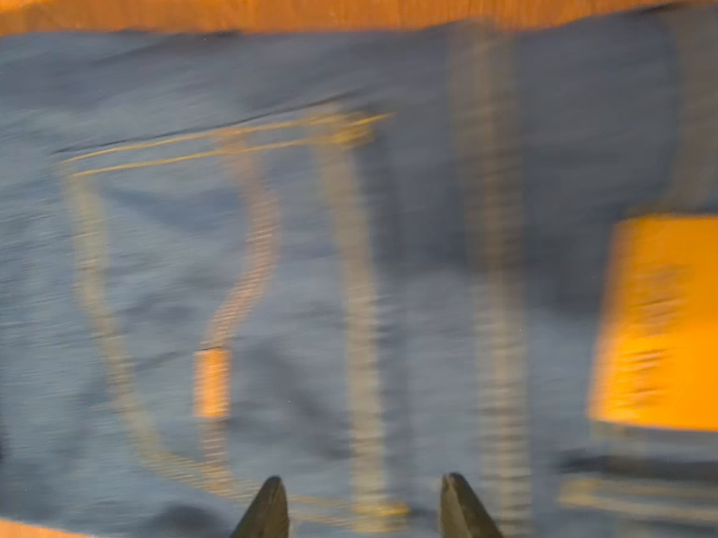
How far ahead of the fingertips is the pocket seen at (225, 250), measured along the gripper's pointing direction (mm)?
91mm

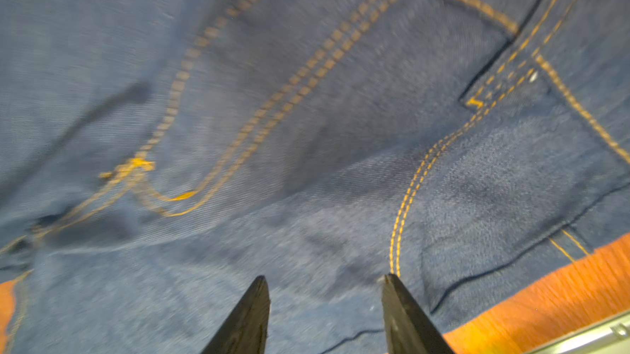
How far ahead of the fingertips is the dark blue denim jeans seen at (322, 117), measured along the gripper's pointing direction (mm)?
37mm

